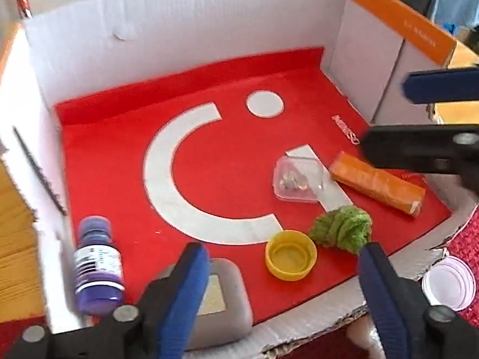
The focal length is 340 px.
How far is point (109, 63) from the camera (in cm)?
23.0
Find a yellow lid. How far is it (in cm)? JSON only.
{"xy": [290, 261], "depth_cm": 20.2}
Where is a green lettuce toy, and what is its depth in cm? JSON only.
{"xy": [343, 228], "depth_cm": 19.6}
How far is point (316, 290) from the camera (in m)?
0.20
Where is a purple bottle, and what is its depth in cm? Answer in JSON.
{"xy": [96, 266], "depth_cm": 15.5}
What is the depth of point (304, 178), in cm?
24.0
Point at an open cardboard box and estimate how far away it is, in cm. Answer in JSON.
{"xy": [174, 26], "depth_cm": 23.9}
